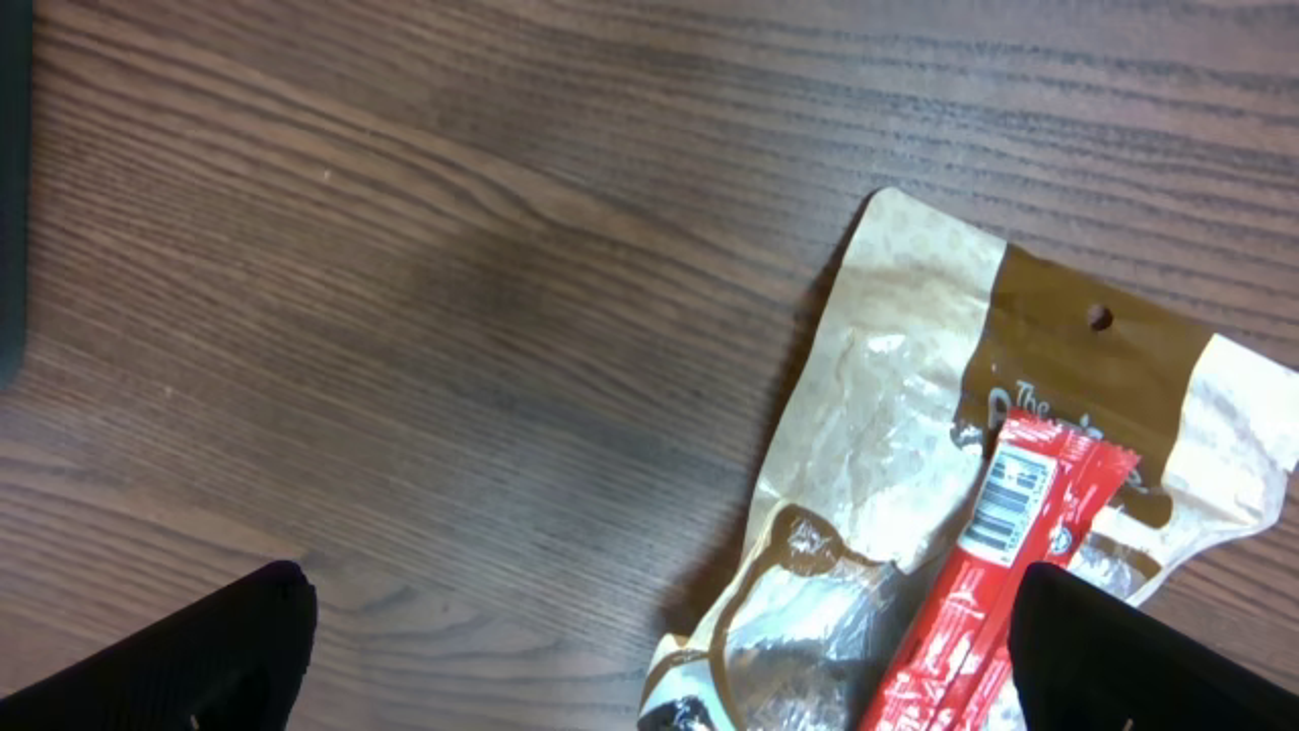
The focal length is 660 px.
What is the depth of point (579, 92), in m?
0.197
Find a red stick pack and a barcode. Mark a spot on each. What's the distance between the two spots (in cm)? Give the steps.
Red stick pack: at (1058, 474), depth ≈ 17.6 cm
Barcode: at (1017, 480), depth ≈ 17.8 cm
Gap across the image ≈ 1.0 cm
Depth gap = 17.8 - 17.6 = 0.2 cm
Distance = √(gap across the image² + depth gap²) = √(1.0² + 0.2²) = 1.0 cm
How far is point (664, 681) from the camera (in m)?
0.227
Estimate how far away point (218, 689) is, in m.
0.076
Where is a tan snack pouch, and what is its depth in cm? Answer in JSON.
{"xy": [967, 331], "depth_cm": 19.4}
